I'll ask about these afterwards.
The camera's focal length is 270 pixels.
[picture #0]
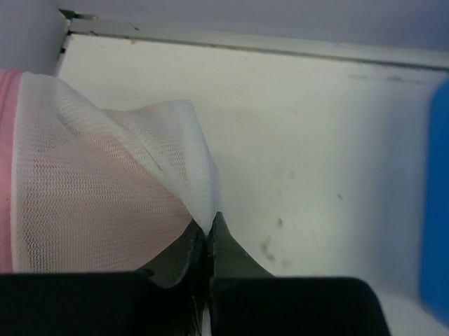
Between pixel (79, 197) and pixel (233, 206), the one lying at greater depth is pixel (233, 206).
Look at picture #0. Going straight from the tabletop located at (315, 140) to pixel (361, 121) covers 5.7 cm.
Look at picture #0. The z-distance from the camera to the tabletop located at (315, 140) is 31.1 cm.
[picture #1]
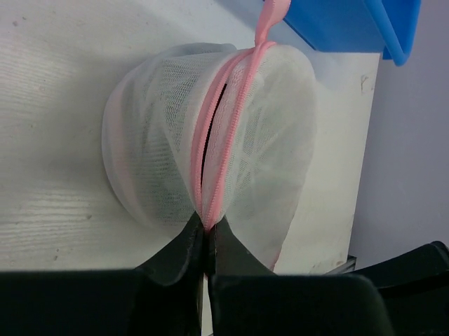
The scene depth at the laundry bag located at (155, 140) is 15.8 cm.
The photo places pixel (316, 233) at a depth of 54.0 cm.
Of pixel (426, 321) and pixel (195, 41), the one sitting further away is pixel (195, 41).
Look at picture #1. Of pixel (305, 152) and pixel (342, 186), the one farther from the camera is pixel (342, 186).
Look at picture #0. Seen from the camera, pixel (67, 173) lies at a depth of 15.7 cm.
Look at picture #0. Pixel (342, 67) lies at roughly 33.0 cm from the camera.
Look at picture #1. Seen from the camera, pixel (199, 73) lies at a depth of 13.6 cm.
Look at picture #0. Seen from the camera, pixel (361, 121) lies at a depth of 31.2 cm.
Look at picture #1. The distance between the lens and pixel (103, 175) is 21.8 cm.
